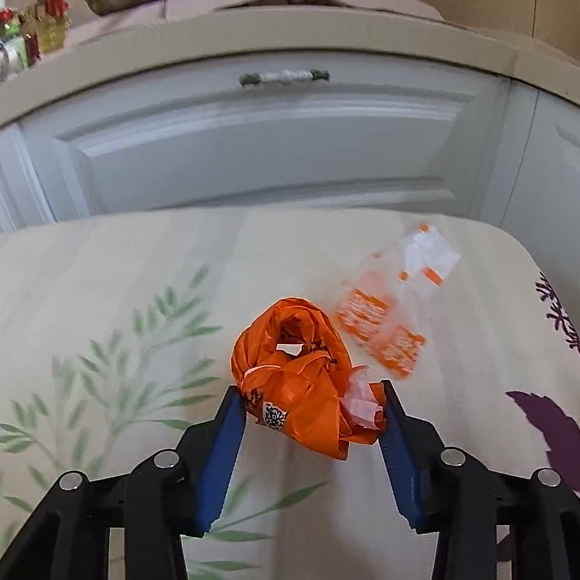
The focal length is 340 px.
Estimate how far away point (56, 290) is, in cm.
19.6
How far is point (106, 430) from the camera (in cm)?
12.9
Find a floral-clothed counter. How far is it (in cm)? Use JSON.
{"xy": [84, 326], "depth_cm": 17.2}
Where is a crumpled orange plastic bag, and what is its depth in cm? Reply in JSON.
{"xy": [299, 381], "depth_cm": 10.1}
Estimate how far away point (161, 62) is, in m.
0.303
